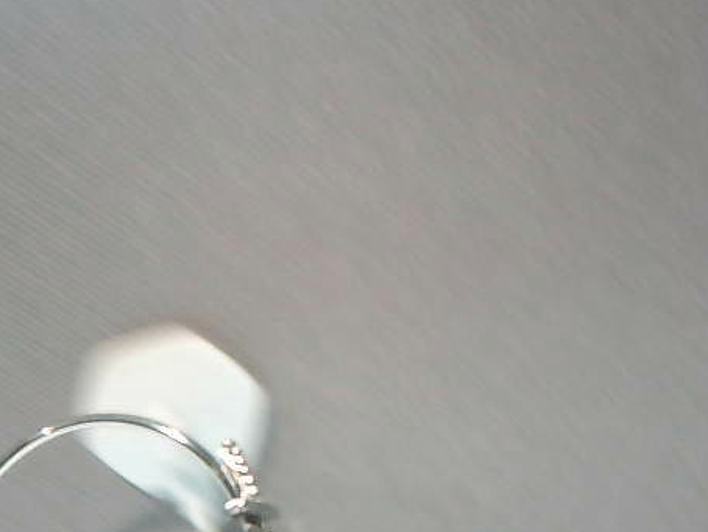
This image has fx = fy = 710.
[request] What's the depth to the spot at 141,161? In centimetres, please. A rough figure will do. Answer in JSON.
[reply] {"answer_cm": 12}
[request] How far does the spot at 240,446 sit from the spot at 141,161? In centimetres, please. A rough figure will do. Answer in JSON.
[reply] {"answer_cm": 5}
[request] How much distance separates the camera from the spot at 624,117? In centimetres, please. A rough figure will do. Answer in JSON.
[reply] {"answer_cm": 11}
